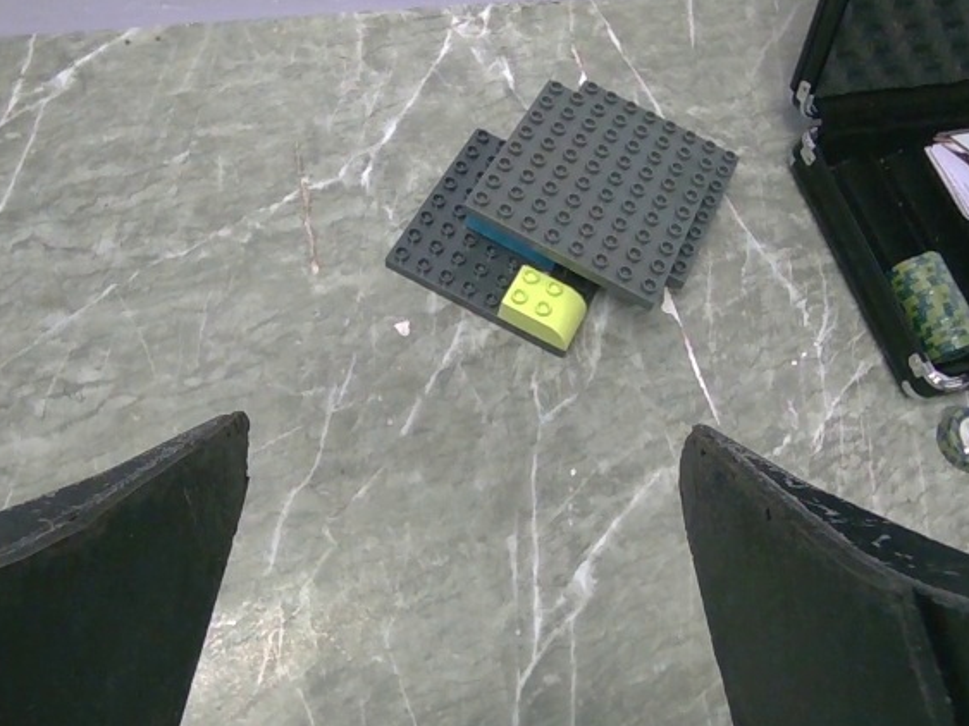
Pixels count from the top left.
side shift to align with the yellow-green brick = 3.3 cm to the right
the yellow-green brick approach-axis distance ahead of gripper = 22.3 cm
